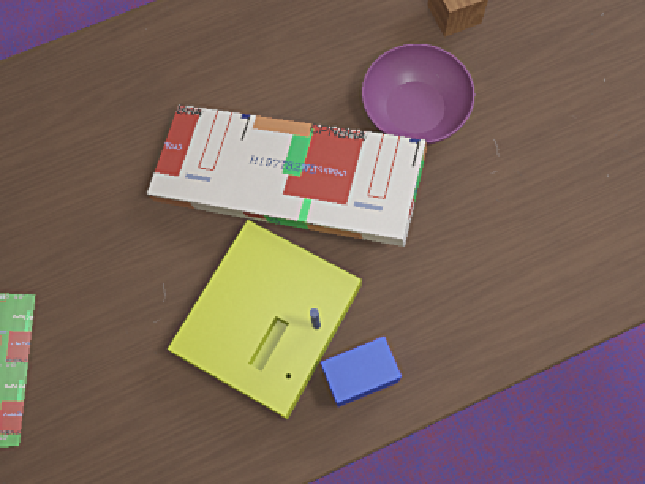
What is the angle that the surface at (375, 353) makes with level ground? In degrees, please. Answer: 0
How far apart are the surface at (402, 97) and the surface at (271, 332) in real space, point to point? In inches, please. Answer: 11
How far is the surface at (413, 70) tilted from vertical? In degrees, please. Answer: 52
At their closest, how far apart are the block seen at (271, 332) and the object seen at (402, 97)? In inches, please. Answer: 5
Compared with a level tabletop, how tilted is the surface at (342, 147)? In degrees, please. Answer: 9
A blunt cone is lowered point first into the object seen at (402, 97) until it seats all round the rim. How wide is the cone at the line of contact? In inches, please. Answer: 4
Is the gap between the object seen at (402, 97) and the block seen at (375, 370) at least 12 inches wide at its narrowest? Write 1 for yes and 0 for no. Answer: 0
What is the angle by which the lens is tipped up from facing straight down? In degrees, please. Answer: 18
